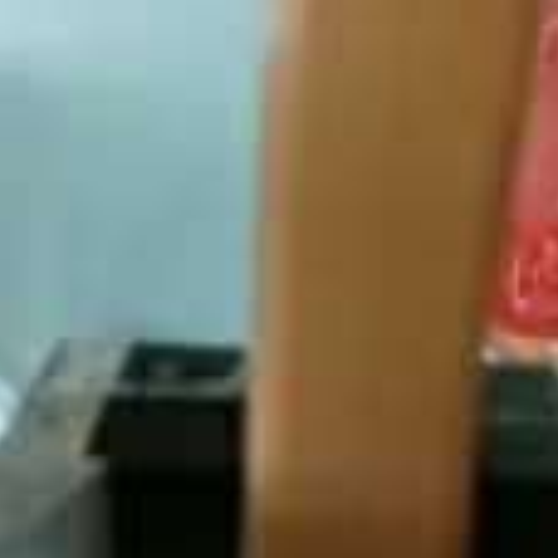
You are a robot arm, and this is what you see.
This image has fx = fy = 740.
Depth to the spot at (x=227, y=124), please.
300 mm
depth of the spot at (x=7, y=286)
408 mm
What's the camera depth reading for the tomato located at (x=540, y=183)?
140 mm
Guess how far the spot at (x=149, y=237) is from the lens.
337 mm
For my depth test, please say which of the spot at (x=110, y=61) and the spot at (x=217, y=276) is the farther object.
The spot at (x=110, y=61)
